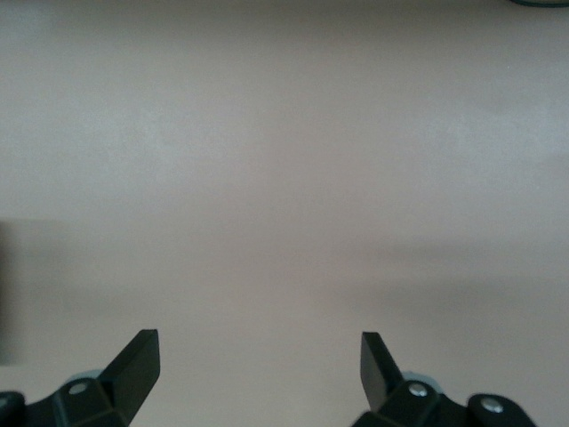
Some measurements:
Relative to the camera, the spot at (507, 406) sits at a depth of 0.094 meters.
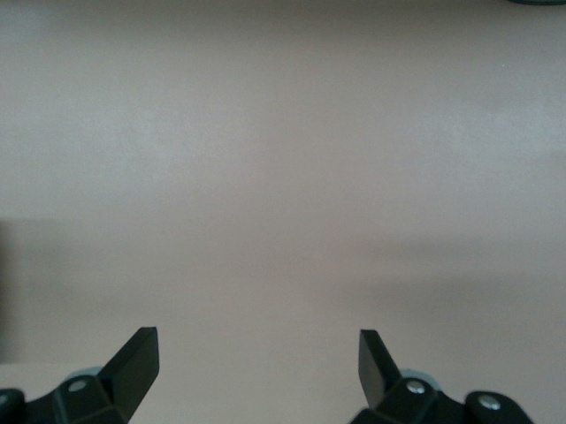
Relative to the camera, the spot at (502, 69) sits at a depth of 0.528 meters.
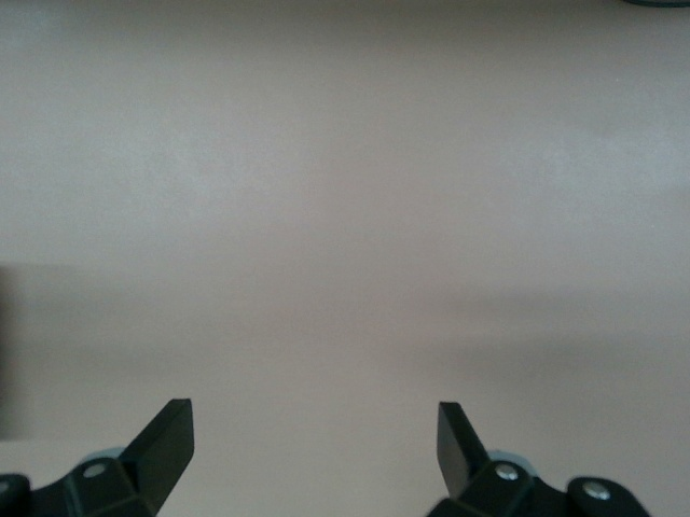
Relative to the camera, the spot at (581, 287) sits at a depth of 0.555 meters.
